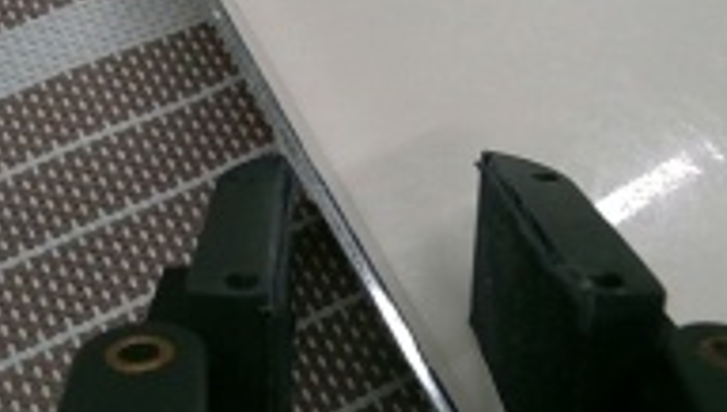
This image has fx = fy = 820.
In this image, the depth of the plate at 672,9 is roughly 0.140 m.
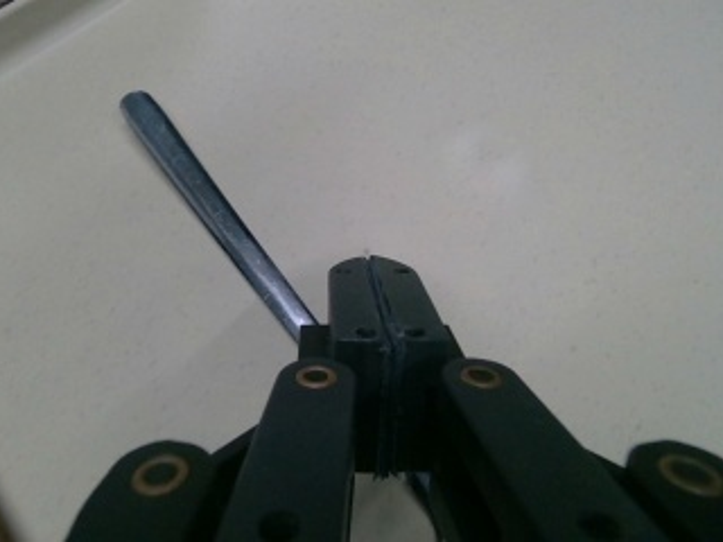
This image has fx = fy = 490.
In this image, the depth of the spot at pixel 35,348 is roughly 0.109 m.
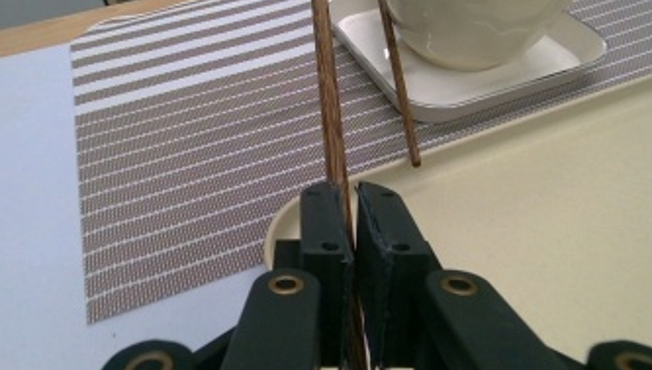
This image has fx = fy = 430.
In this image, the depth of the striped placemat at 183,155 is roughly 0.243 m.
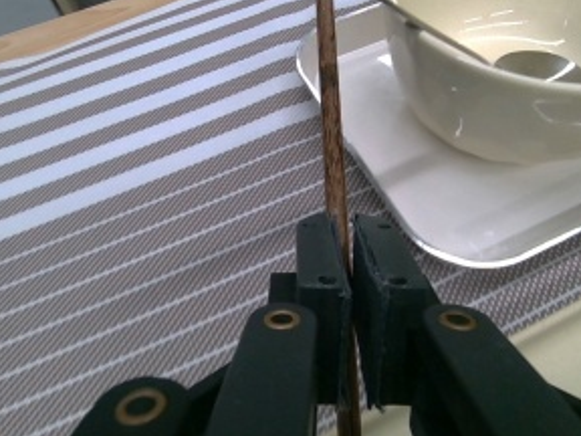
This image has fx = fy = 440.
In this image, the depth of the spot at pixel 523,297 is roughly 0.159 m.
